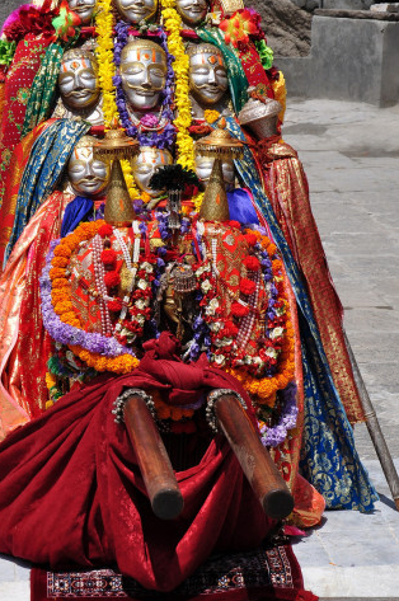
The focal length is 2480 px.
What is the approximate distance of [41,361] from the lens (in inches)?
403

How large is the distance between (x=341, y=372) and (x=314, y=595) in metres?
2.30

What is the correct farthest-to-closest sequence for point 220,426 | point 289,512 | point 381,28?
point 381,28 → point 220,426 → point 289,512

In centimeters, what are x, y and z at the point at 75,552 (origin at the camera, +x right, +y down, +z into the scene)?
(-45, 91, 896)

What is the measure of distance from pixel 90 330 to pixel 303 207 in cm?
148

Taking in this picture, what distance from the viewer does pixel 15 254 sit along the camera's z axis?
10.2m

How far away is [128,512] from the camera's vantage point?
8.68 m

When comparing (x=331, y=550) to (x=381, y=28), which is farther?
(x=381, y=28)

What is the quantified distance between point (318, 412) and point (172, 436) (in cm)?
104

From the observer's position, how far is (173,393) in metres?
8.74

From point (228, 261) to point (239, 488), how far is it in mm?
923

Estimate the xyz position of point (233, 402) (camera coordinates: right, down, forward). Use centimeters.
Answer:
(12, 35, 855)

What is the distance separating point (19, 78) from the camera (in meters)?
10.2

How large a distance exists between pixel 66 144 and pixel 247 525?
1785 mm

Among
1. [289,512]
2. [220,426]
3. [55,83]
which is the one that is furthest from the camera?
[55,83]

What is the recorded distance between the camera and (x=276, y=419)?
384 inches

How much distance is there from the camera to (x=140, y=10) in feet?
33.7

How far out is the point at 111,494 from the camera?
28.5ft

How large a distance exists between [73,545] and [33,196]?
1837mm

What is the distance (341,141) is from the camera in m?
27.2

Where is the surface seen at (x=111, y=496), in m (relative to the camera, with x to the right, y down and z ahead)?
(-0.31, 0.69, 8.69)

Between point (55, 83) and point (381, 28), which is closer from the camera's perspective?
point (55, 83)

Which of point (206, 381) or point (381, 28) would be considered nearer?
point (206, 381)
